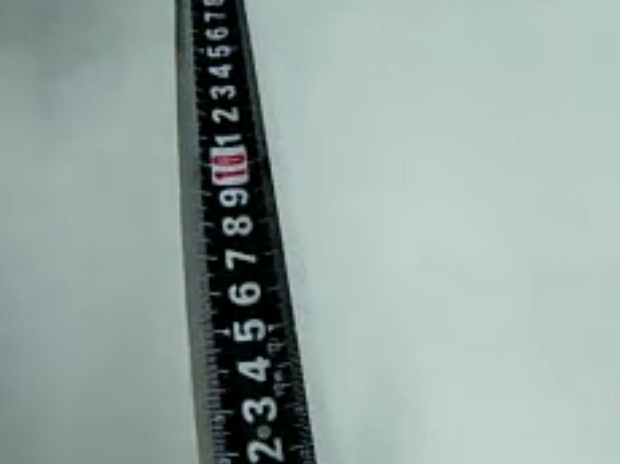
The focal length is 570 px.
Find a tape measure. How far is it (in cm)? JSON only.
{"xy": [256, 425], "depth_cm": 13.1}
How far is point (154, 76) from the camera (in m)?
0.19
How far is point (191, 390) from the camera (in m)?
0.14
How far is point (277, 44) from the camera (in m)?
0.20
